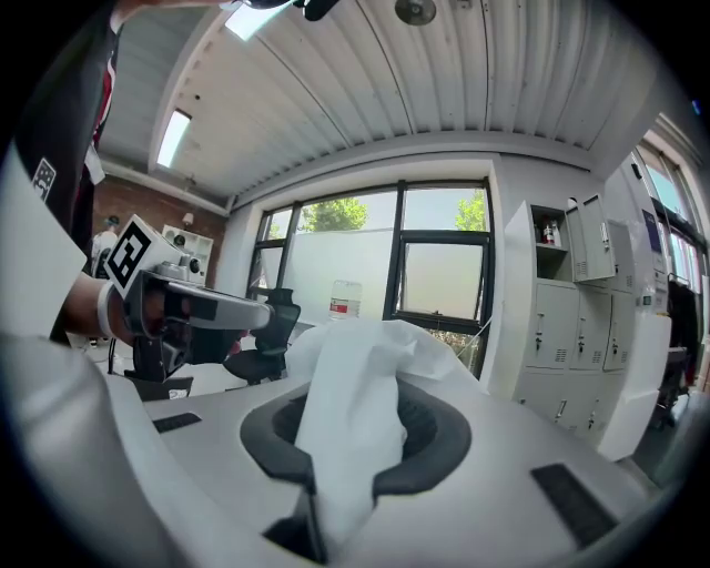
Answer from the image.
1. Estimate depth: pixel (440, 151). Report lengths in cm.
141 cm, roughly.
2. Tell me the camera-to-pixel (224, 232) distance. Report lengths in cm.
Approximately 331 cm.
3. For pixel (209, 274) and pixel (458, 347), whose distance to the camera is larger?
That's pixel (209, 274).
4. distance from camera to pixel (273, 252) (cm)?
284 cm from the camera.
